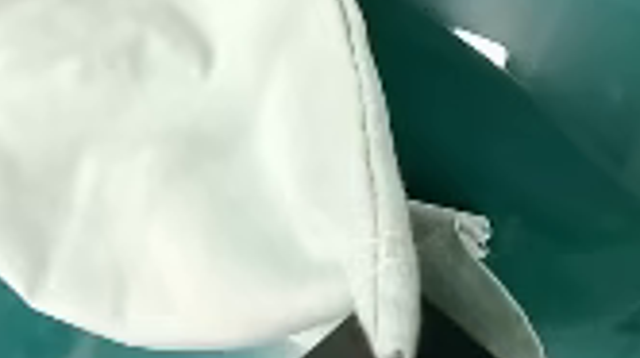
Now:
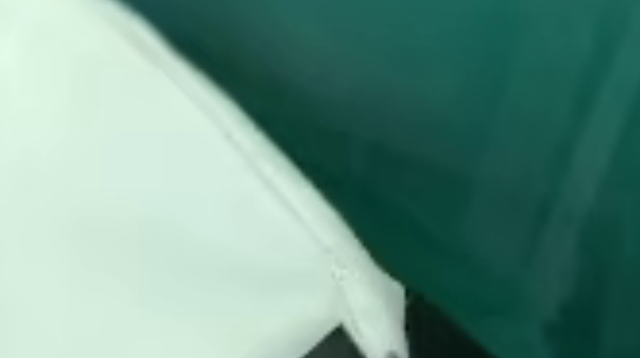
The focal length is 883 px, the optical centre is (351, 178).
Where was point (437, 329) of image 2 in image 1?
on the gripper
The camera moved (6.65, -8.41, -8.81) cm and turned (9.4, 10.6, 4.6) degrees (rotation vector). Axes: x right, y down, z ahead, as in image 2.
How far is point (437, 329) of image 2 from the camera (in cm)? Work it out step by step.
In image 1: it moves with the camera, so can't triangulate
Depth ≈ 14.6 cm
